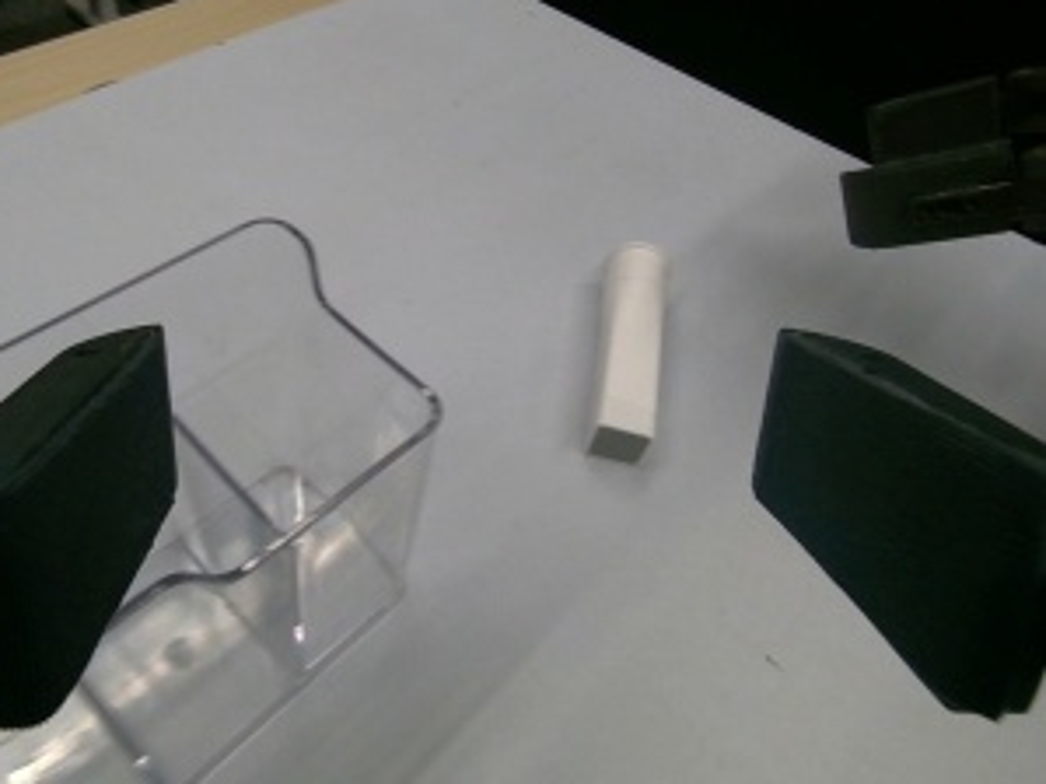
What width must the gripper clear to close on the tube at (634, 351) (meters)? 0.021 meters
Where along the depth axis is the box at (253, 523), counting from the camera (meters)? 0.154 meters
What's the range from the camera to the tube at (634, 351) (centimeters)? 26.8 centimeters
